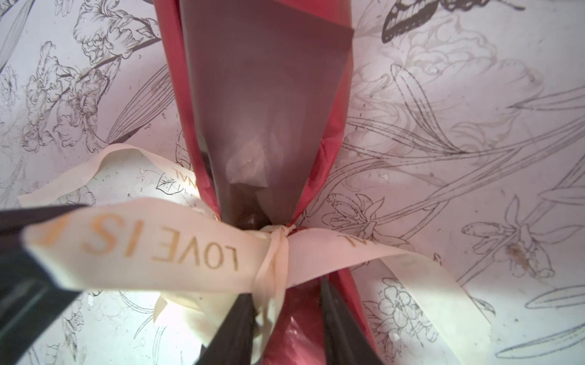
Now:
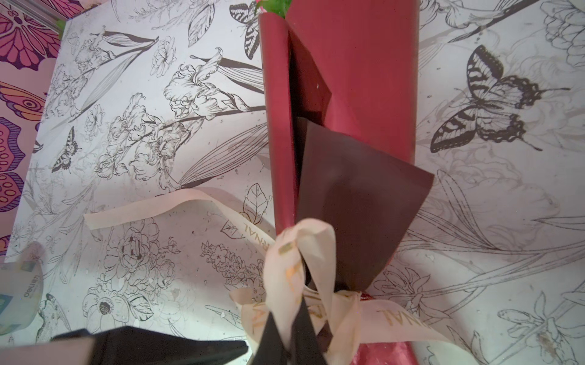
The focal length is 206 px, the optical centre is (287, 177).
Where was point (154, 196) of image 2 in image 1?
[84, 162]
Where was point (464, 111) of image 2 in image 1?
out of view
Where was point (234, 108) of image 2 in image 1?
[151, 36]
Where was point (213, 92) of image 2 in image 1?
[125, 22]
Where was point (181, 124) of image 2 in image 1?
[98, 70]
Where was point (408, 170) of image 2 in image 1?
[314, 25]
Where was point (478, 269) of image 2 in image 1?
[440, 181]
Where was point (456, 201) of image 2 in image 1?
[414, 101]
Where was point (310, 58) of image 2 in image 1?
out of view
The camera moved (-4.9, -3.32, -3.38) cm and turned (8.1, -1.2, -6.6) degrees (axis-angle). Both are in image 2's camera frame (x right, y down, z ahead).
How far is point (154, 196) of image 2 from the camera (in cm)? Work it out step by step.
Match in image 1: (84, 162)
Lens distortion: small
Without the rotation = (84, 162) rotated by (-8.1, 1.2, 6.6) degrees = (95, 169)
Parallax in x = 95 − 154 = -59 px
Pixels from centre = 95 − 287 = -192 px
Depth = (focal length × move right − pixels from centre × move ahead) / parallax = (206 × (-4.9) − (-192) × (-3.38)) / (-59) = (-1009.4 − 648.96) / (-59) = -1658.36 / (-59) = 28.1 cm
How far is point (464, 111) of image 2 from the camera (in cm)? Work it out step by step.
Match in image 1: out of view, so can't triangulate
Depth by eye ≈ 16.7 cm
